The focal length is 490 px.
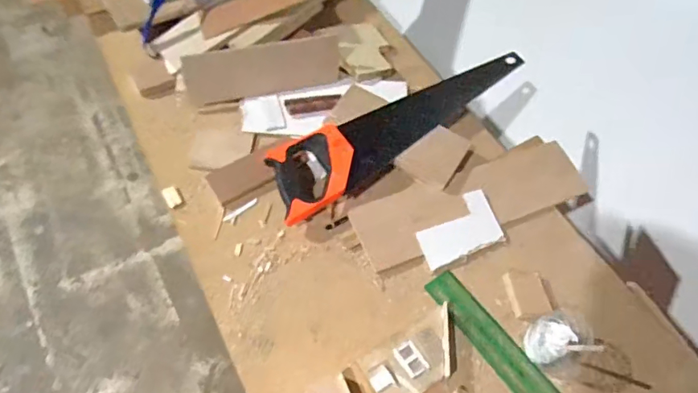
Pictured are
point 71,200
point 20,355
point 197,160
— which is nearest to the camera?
point 197,160

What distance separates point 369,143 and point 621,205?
25.38 inches

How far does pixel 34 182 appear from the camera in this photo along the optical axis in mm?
1609

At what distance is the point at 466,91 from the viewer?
83.5cm

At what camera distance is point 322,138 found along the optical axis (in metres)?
0.750

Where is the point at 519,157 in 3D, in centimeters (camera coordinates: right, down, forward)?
(27.3, -6.3, 78.9)

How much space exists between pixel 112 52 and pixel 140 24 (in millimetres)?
68

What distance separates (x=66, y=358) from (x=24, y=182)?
0.616 meters

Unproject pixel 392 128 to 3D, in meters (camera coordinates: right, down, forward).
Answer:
(0.070, -0.110, 0.793)

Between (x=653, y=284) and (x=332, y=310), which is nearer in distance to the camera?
(x=332, y=310)

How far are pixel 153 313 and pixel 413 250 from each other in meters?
1.029

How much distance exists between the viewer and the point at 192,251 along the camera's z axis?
678 mm

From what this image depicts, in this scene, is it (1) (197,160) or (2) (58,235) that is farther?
(2) (58,235)

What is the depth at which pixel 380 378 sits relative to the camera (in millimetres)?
597

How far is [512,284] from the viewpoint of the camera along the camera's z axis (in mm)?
687

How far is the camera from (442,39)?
131.1 cm

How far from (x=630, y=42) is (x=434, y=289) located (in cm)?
77.6

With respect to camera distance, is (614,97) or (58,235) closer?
(614,97)

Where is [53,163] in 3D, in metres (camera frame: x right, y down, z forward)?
(-0.993, -0.112, 1.648)

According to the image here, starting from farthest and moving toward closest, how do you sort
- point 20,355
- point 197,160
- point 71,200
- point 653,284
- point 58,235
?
point 71,200 > point 58,235 > point 20,355 > point 653,284 > point 197,160

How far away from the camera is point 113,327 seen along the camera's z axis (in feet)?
4.548

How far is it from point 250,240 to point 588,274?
49.7 cm

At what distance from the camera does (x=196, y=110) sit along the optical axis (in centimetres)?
79.4
